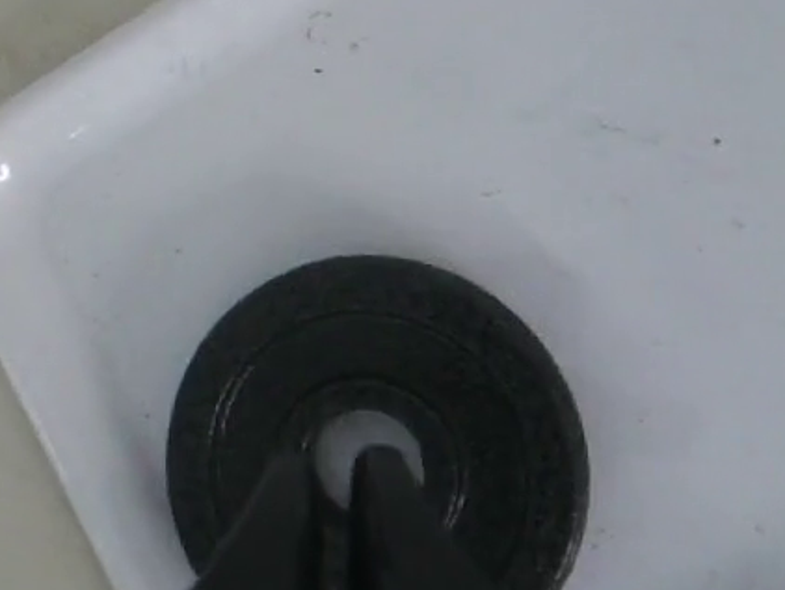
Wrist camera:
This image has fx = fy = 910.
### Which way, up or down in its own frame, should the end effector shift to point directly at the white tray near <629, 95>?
up

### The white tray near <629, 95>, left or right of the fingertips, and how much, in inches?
2.6 in to the right

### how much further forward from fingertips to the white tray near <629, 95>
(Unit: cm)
10.3 cm

